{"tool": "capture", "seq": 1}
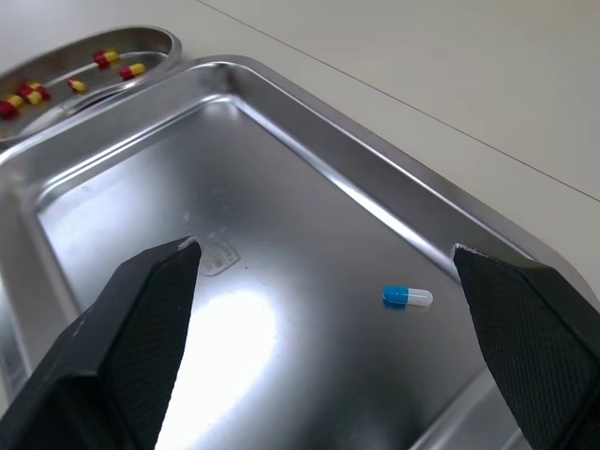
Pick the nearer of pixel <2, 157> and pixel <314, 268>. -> Pixel <314, 268>.
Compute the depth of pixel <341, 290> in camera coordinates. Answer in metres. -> Approximately 0.182 metres.
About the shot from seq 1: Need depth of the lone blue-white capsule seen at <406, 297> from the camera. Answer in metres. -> Approximately 0.170 metres.
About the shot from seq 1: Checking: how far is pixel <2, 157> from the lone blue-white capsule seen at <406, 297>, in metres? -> Approximately 0.254 metres.
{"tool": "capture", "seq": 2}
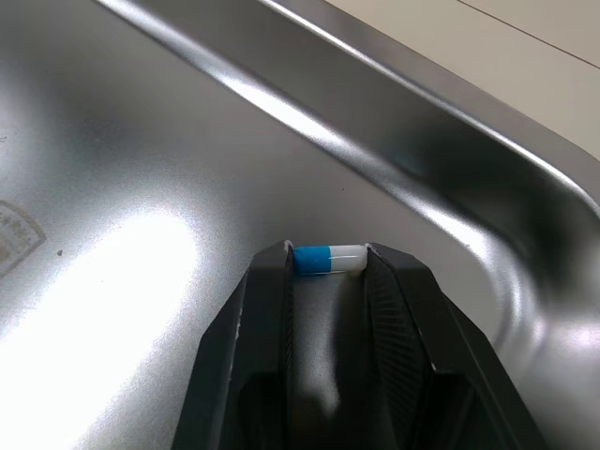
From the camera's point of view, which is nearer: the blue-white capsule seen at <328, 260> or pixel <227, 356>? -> Pixel <227, 356>.
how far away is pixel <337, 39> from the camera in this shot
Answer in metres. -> Approximately 0.103 metres.
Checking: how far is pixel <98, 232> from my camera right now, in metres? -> Approximately 0.105 metres.
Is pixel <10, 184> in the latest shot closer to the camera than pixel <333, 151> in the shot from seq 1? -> Yes.
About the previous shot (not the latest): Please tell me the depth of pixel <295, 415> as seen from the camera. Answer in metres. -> Approximately 0.150 metres.
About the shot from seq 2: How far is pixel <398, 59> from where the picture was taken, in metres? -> Approximately 0.100 metres.
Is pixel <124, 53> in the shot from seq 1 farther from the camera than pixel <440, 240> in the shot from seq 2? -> Yes.
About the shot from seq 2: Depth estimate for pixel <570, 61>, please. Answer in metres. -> Approximately 0.147 metres.
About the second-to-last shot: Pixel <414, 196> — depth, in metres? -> Approximately 0.191 metres.
